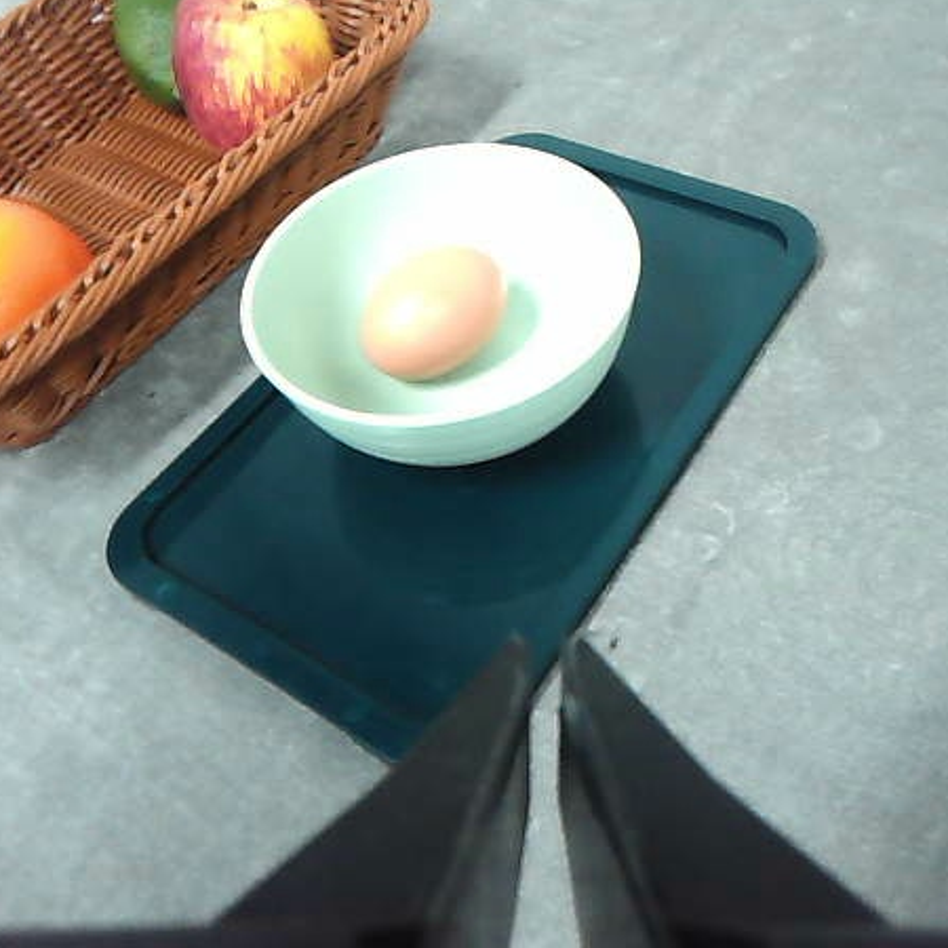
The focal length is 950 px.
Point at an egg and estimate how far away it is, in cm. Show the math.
Location: (432, 310)
Endpoints: (378, 367), (488, 257)
Span in pixels = √((488 - 378)² + (367 - 257)²) = 156 px
Physical span ≈ 5.8 cm
Distance from the camera = focal length · physical span / span in pixels = 950 · 5.8 / 156 = 35.3 cm
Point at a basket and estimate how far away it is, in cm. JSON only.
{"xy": [30, 114], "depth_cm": 45.7}
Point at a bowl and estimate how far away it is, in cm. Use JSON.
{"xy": [559, 232], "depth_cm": 35.2}
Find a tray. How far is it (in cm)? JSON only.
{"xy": [359, 578], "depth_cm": 31.7}
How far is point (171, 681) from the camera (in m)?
0.307
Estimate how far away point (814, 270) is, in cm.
38.3
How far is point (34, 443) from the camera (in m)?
0.370
